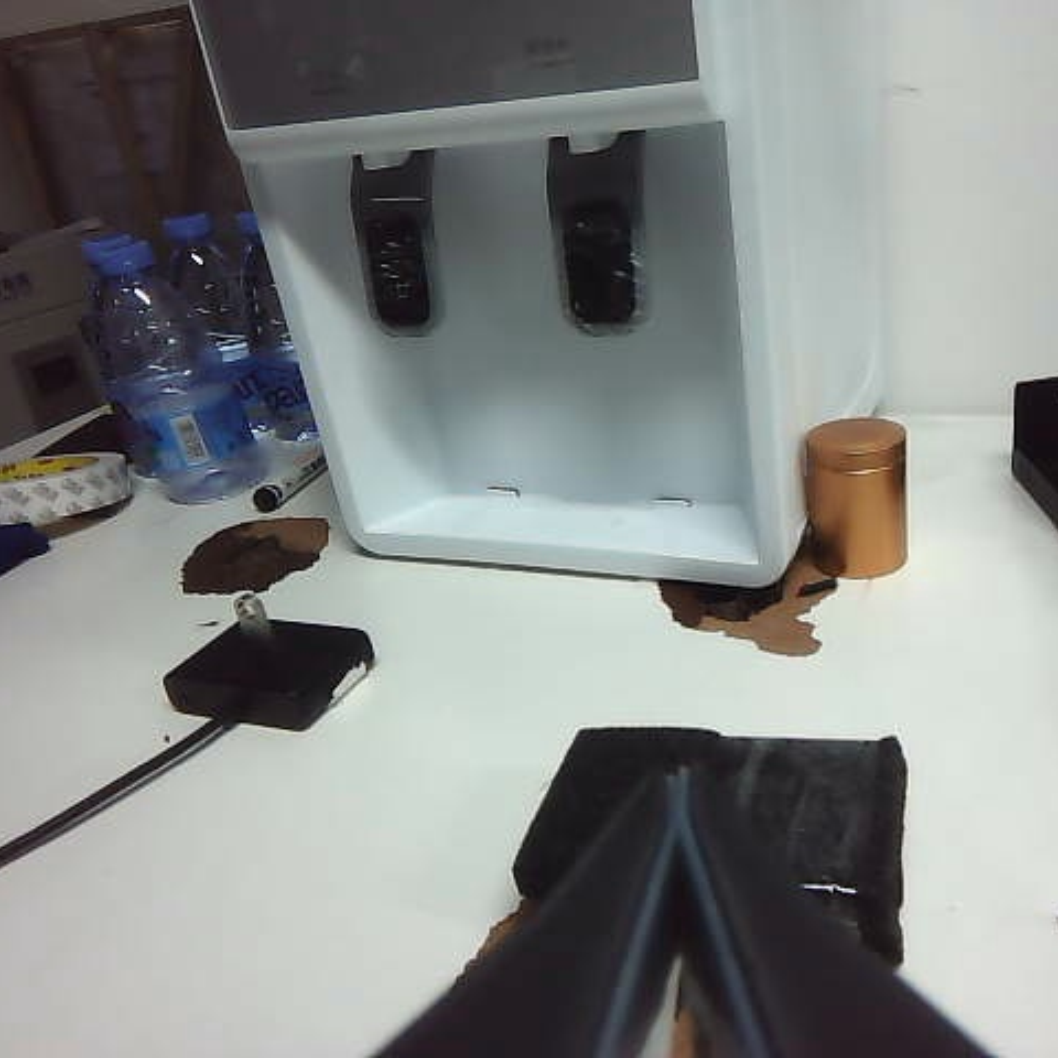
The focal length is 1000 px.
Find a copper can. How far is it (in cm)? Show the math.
Location: (854, 472)
Edges: (855, 419), (855, 576)
Apparent size = 576 - 419 = 157 px
Physical size ≈ 7.4 cm
Distance from the camera = focal length × physical size / apparent size = 1000 × 7.4 / 157 = 47.1 cm
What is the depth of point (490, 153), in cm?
44.6
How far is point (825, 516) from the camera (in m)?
0.47
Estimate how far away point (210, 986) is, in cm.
30.5
